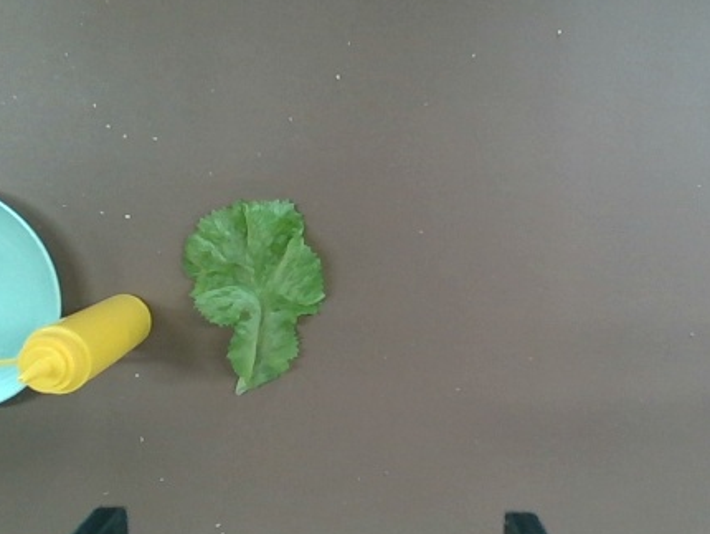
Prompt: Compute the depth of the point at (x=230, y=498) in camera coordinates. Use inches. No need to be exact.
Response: about 23 in

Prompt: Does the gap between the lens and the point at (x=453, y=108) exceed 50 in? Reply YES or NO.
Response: NO

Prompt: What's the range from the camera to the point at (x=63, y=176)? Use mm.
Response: about 554 mm

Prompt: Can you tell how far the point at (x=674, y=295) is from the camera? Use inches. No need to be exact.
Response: about 22 in

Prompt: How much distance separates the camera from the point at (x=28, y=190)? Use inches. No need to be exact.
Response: about 22 in

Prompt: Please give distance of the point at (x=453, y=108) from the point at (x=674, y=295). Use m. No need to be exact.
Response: about 0.25 m

